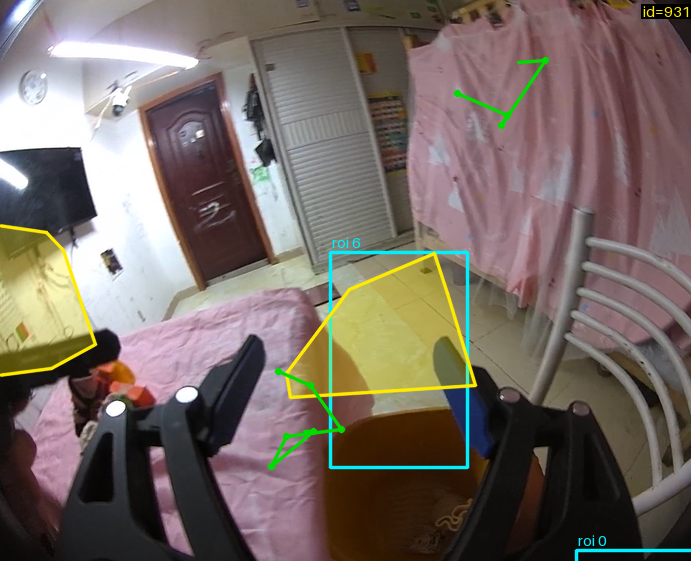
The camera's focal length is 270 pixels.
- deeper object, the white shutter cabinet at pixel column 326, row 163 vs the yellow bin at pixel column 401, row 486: white shutter cabinet
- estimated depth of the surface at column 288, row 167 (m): 1.84
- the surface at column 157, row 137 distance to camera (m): 1.92
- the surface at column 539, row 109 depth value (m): 0.66
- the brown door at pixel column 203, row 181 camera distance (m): 2.28
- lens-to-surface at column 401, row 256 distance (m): 2.17
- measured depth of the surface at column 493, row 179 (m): 1.05
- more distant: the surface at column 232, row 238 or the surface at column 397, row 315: surface at column 232, row 238
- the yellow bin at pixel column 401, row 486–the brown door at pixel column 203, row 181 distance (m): 2.77
